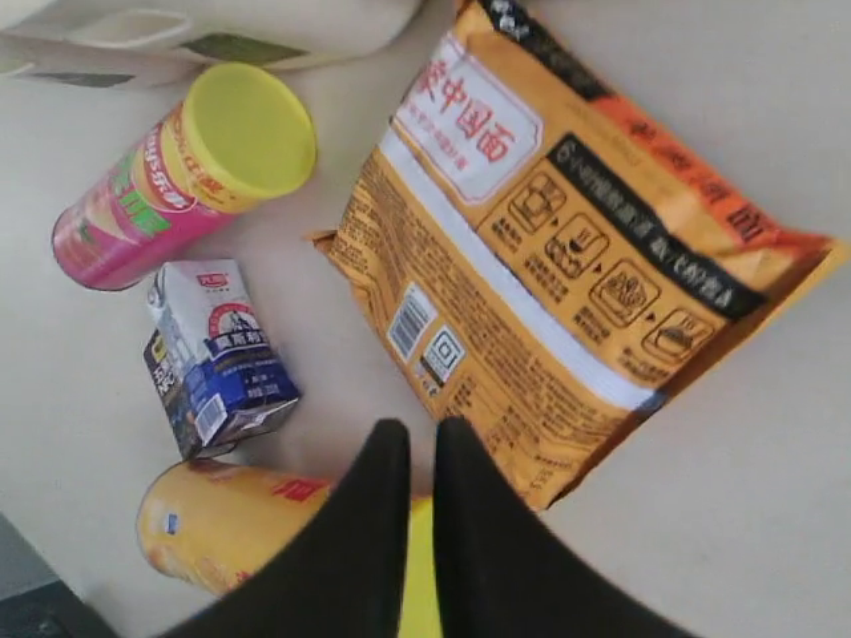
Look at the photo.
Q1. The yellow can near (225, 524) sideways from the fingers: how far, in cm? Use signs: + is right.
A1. -9.3

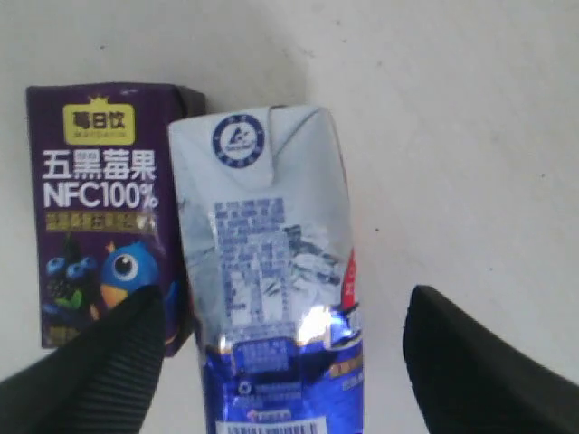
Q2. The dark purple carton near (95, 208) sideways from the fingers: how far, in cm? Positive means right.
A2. -6.0

